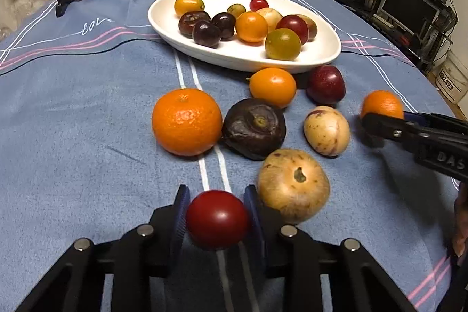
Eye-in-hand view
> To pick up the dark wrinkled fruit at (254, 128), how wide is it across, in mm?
Looks like 44 mm.
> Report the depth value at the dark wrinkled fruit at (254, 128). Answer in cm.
The dark wrinkled fruit at (254, 128) sits about 13.9 cm away.
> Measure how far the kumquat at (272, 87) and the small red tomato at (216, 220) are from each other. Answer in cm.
Just about 11.3 cm.
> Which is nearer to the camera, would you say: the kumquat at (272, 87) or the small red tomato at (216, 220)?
The small red tomato is closest.
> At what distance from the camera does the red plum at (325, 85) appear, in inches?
Roughly 6.8 in.
